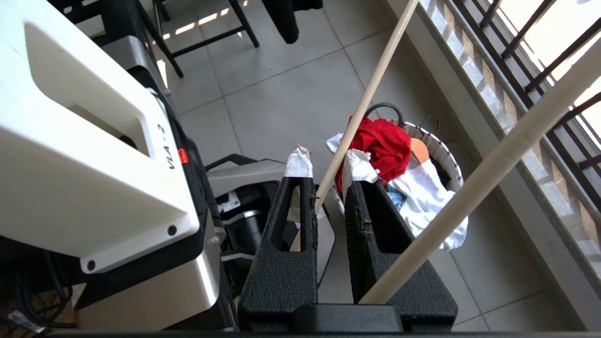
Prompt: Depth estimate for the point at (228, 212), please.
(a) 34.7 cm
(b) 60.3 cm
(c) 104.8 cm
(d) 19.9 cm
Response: (c) 104.8 cm

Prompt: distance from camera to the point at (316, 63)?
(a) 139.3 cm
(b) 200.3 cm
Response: (a) 139.3 cm

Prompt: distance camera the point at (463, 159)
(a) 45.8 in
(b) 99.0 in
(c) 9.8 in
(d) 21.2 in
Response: (a) 45.8 in

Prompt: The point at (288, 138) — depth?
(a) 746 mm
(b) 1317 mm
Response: (b) 1317 mm

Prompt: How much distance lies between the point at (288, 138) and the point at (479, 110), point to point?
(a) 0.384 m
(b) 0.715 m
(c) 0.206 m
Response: (b) 0.715 m

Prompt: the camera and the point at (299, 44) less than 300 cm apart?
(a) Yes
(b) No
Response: (a) Yes

